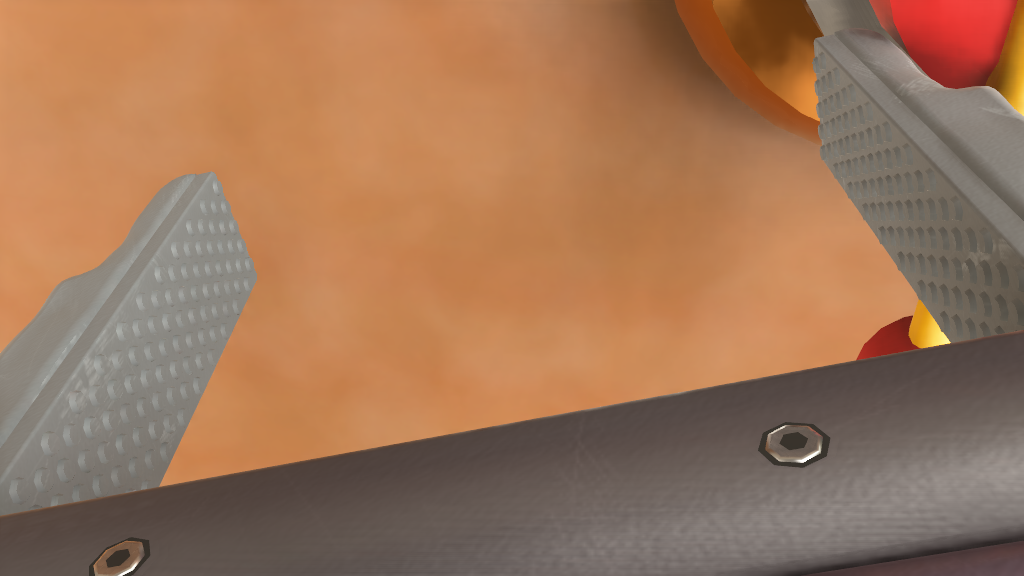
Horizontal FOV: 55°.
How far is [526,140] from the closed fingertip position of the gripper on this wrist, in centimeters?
9.7

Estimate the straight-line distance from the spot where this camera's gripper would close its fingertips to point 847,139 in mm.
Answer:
59

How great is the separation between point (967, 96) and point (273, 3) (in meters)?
0.192

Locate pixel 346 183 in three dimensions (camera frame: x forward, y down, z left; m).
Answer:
(0.292, -0.031, 0.049)

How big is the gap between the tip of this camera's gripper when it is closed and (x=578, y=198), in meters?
0.103

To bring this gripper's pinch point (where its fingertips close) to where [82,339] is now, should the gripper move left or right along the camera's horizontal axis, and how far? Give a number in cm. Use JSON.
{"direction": "left", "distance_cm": 6.0}

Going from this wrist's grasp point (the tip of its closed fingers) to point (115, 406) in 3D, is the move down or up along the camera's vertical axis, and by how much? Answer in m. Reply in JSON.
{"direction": "down", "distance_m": 0.039}

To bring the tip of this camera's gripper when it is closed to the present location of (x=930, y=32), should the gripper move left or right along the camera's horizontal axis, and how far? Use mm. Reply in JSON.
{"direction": "right", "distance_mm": 65}

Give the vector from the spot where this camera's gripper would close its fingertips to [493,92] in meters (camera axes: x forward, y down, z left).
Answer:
(0.089, -0.031, 0.006)

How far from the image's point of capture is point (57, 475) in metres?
0.119

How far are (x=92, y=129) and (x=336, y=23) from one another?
84 mm

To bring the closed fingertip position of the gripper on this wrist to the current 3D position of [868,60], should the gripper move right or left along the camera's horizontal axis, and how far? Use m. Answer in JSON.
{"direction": "right", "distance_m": 0.055}

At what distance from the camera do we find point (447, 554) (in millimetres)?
67

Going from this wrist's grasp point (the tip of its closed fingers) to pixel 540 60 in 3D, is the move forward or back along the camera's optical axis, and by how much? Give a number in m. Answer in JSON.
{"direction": "forward", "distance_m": 0.084}

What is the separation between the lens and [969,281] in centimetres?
11.5

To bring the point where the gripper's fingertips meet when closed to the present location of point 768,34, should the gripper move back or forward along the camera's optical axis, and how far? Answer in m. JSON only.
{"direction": "forward", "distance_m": 0.035}

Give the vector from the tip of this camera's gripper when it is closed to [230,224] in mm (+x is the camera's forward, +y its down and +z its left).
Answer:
(3, 11, 54)

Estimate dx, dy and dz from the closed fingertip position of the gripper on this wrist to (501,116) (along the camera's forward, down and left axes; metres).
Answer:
(0.092, -0.025, 0.004)

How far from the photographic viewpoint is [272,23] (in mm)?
272

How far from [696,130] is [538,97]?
0.045m
